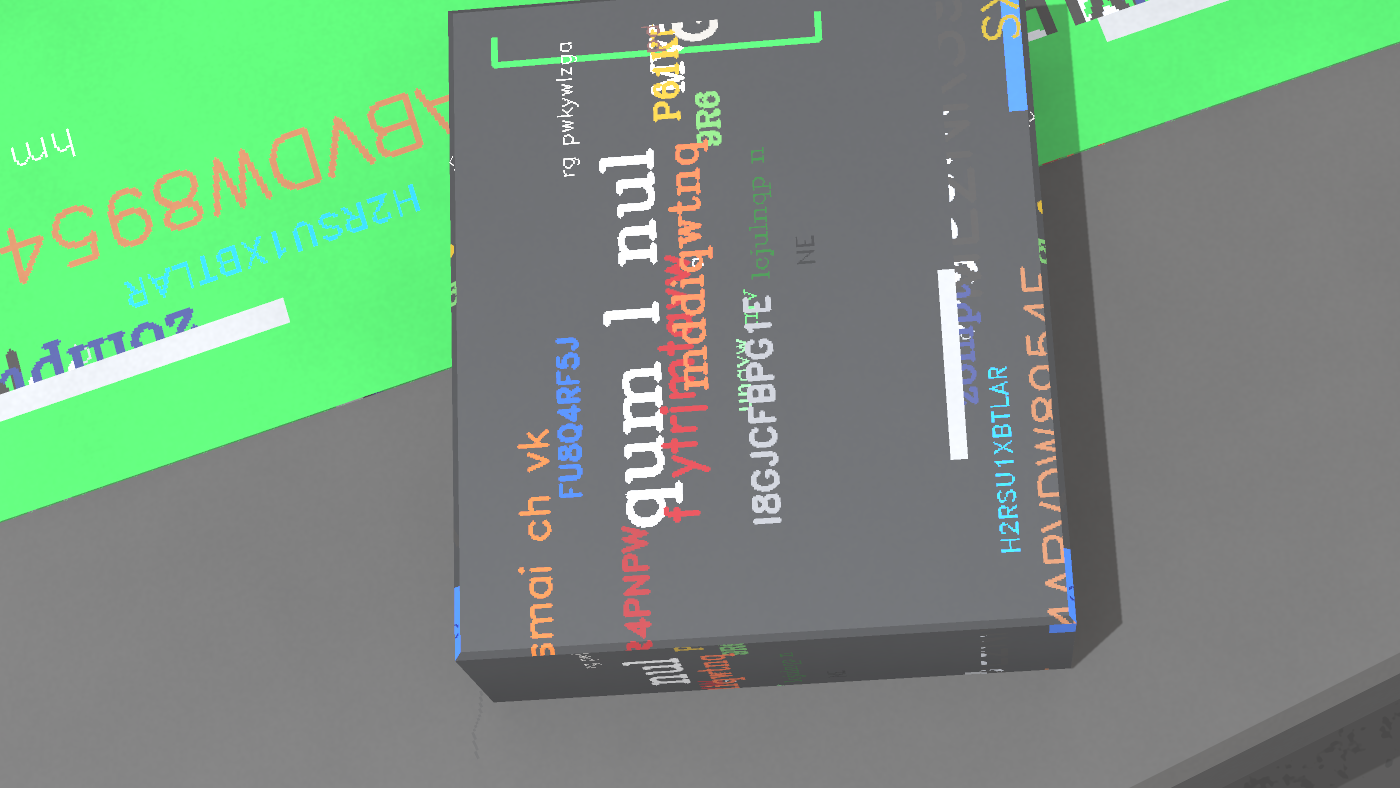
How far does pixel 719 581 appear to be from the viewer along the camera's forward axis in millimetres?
312

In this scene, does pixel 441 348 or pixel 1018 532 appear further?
pixel 441 348

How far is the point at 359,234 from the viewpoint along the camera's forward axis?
35.9 cm

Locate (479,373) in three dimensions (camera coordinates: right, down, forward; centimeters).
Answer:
(-2.6, -0.2, 32.2)

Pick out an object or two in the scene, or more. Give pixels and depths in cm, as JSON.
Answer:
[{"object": "box", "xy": [750, 347], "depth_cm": 32.0}]

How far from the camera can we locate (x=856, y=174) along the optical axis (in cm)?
32.5

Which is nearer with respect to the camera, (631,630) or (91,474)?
(631,630)

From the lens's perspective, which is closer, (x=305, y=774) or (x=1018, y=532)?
(x=1018, y=532)

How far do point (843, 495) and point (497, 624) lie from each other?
43 mm

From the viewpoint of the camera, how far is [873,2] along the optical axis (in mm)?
331

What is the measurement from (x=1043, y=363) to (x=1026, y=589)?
0.027m

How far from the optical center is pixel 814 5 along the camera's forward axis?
0.332 m

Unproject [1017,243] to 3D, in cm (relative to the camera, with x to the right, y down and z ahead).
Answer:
(3.8, -1.8, 32.0)

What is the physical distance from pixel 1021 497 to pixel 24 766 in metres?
0.131

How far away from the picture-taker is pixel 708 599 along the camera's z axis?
31.1cm

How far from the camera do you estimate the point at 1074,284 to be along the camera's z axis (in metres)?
0.347

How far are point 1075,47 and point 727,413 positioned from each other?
77 mm

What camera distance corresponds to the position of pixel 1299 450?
337mm
